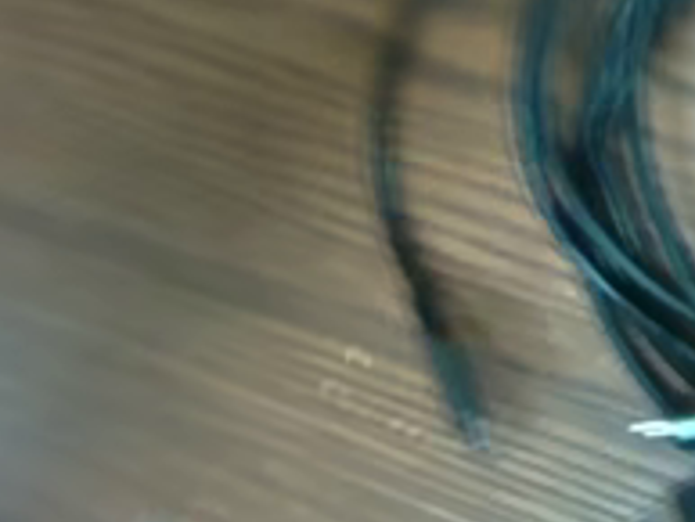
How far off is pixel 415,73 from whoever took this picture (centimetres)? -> about 27 centimetres
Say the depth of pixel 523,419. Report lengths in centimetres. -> about 27 centimetres
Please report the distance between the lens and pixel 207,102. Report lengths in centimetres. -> about 31 centimetres
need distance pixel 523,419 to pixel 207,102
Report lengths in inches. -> about 4 inches
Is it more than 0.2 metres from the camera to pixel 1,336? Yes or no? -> yes
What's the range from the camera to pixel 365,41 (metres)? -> about 0.28 metres
